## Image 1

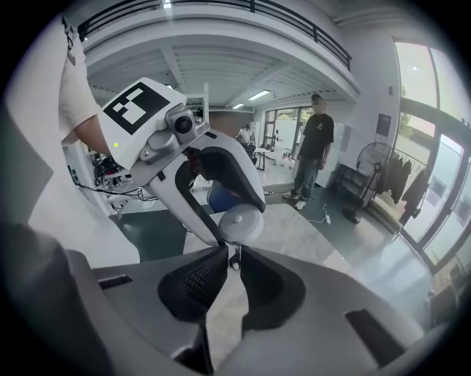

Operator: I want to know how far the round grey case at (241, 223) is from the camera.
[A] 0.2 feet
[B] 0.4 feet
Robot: [B] 0.4 feet
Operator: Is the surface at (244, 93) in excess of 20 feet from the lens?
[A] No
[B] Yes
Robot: [A] No
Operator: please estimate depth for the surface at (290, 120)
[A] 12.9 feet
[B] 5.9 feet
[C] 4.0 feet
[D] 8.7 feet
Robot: [A] 12.9 feet
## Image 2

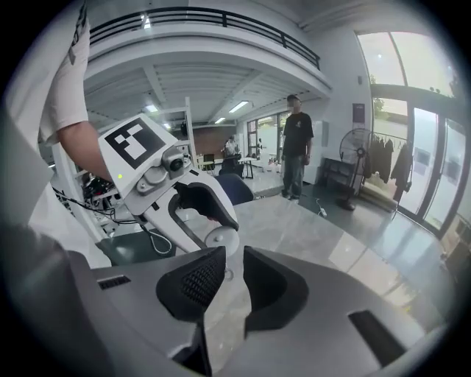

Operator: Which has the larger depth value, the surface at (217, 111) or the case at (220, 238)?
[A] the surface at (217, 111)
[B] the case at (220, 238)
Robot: [A] the surface at (217, 111)
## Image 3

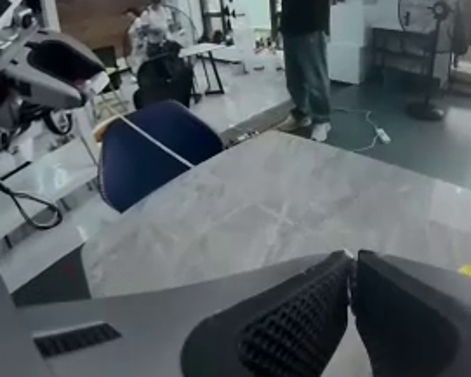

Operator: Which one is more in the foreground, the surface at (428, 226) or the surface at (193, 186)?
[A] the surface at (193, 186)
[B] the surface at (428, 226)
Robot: [B] the surface at (428, 226)
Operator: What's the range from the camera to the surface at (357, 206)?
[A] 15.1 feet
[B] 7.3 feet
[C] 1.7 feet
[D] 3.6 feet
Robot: [C] 1.7 feet
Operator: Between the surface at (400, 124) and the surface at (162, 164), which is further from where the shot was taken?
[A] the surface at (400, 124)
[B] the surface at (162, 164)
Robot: [A] the surface at (400, 124)
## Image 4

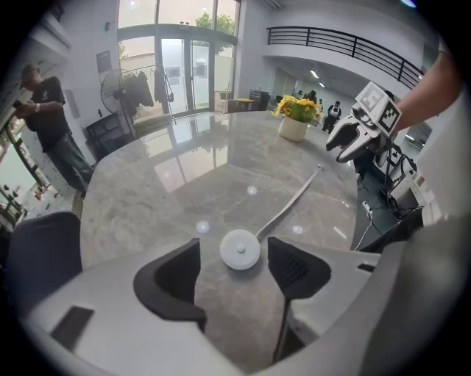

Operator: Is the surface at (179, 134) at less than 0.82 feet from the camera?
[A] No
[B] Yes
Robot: [A] No
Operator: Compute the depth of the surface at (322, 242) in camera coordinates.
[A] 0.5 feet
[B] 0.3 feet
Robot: [A] 0.5 feet
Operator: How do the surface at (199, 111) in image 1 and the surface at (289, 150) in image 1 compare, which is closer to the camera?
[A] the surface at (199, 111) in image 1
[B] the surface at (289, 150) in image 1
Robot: [A] the surface at (199, 111) in image 1
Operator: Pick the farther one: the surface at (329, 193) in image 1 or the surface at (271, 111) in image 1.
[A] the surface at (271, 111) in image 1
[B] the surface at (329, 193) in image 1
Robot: [A] the surface at (271, 111) in image 1
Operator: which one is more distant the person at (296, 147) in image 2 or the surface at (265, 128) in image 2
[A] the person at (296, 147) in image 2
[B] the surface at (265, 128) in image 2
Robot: [B] the surface at (265, 128) in image 2
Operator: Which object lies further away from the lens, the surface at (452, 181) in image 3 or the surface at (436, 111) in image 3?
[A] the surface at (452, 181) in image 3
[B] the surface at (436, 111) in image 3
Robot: [B] the surface at (436, 111) in image 3
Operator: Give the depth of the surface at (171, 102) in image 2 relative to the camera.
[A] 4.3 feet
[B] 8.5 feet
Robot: [B] 8.5 feet
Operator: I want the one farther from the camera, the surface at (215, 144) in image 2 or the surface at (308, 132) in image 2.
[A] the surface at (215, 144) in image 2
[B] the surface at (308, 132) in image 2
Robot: [A] the surface at (215, 144) in image 2
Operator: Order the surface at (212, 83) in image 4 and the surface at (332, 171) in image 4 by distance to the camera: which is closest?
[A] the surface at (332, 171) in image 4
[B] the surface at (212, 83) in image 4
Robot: [A] the surface at (332, 171) in image 4
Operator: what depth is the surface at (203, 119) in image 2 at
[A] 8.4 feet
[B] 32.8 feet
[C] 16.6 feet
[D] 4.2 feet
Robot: [C] 16.6 feet
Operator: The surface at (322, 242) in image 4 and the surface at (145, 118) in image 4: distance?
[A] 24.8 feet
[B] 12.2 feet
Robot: [B] 12.2 feet
